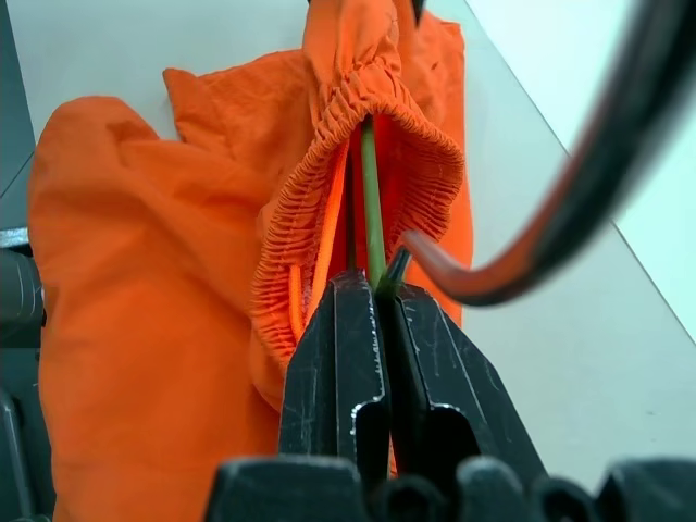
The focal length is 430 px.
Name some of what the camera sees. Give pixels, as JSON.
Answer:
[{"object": "thin olive-grey wire hanger", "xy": [371, 197]}]

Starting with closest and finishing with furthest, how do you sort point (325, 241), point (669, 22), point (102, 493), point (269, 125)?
point (669, 22)
point (325, 241)
point (102, 493)
point (269, 125)

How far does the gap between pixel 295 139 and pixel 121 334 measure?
150 mm

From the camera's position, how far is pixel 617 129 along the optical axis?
67 millimetres

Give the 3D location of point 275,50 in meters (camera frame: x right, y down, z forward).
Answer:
(-0.051, -0.159, 0.325)

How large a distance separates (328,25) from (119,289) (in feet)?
0.531

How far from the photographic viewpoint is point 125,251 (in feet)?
0.728

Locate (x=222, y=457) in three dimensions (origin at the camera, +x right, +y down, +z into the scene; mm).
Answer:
(-55, 89, 193)

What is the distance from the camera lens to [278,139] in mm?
270

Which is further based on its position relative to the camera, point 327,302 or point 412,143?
point 412,143

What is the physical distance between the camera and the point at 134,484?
181 mm

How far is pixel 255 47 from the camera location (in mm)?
324

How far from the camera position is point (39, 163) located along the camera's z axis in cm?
22.3

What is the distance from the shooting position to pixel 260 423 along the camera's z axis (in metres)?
0.202

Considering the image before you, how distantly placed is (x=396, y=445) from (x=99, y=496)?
0.173 metres

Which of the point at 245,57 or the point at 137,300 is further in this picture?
the point at 245,57

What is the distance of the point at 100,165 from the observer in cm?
22.0

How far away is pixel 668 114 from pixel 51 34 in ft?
1.156
